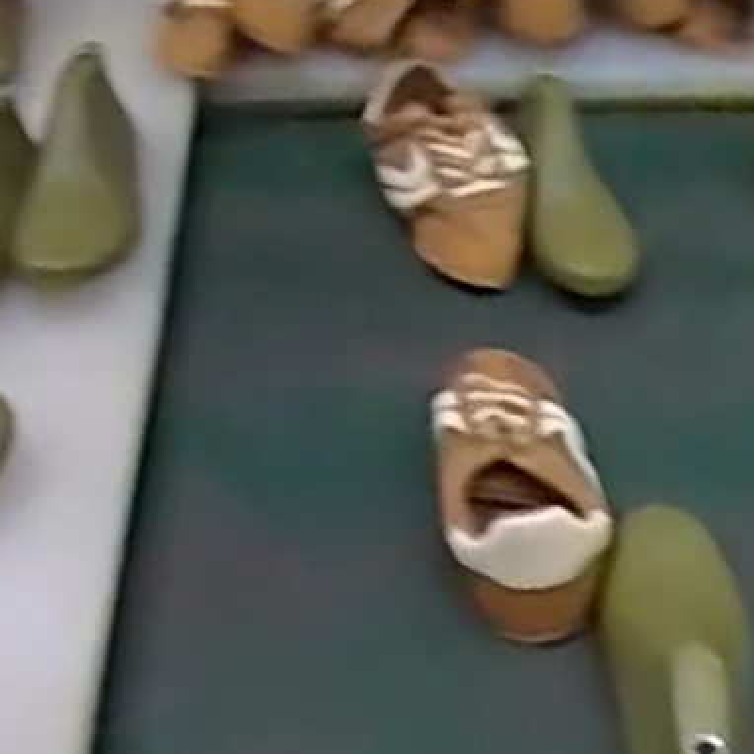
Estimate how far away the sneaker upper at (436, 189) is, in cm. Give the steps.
Edges: (386, 67), (512, 282)
Physical size ≈ 19.1 cm
Size in the image = √((512 − 386)² + (282 − 67)²) = 249 px
Focal length ≈ 1490 px
Distance from the camera = focal length × physical size ÷ size in the image = 1490 × 19.1 ÷ 249 = 114.3 cm
